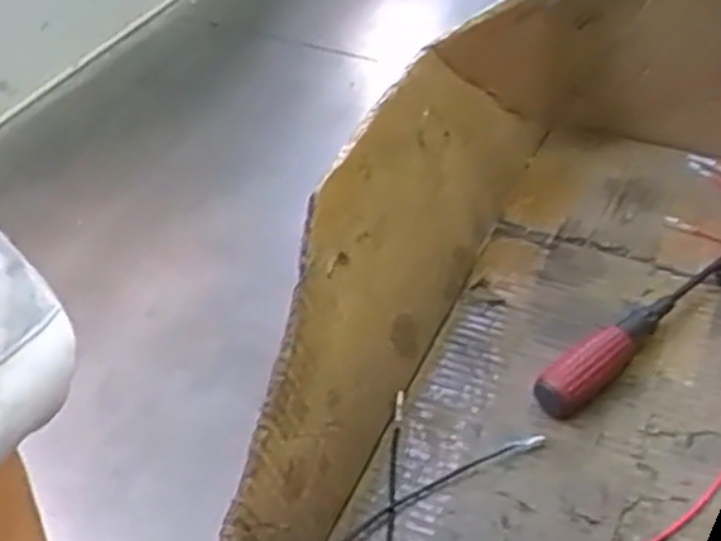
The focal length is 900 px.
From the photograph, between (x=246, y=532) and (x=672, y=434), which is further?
(x=672, y=434)

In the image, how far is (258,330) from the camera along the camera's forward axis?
1.68m

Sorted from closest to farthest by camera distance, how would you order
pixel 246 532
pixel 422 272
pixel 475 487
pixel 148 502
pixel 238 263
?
pixel 246 532 → pixel 475 487 → pixel 422 272 → pixel 148 502 → pixel 238 263

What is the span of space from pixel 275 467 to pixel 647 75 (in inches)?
17.53

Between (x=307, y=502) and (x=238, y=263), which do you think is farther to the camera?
(x=238, y=263)

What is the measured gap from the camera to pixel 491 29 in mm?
664

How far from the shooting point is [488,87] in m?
0.71

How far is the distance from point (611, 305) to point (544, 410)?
0.12 metres

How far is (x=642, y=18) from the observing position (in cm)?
67.0

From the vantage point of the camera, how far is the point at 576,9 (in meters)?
0.67

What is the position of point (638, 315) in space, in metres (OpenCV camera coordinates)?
(0.187, 0.030, 0.599)

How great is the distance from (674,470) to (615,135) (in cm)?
32.5

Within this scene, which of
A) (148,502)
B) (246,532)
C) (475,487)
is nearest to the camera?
(246,532)

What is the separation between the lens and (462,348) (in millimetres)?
621

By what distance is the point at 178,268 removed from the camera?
6.162 feet

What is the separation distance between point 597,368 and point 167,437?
110.7 centimetres

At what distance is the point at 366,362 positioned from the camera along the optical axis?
566 mm

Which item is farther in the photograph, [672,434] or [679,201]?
[679,201]

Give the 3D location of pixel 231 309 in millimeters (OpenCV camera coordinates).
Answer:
(-249, 74, 1738)

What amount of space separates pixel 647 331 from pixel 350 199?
22.1 cm

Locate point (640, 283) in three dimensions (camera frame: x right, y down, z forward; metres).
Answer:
(0.205, 0.010, 0.651)

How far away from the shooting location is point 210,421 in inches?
61.27

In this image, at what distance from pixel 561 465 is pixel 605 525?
44 mm
